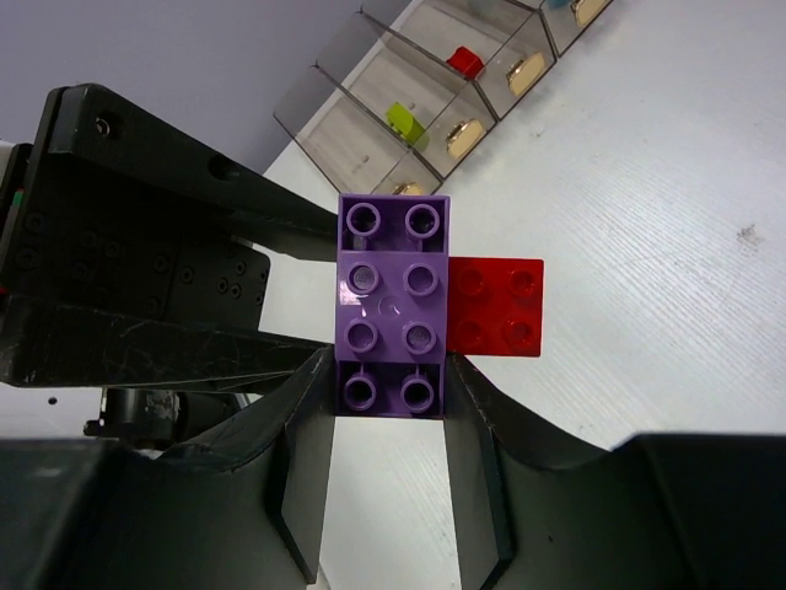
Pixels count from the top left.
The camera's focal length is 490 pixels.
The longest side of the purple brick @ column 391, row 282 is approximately 6.2 centimeters.
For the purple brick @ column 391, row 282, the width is 3.1 centimeters.
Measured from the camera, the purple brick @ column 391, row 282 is 13.5 centimeters away.
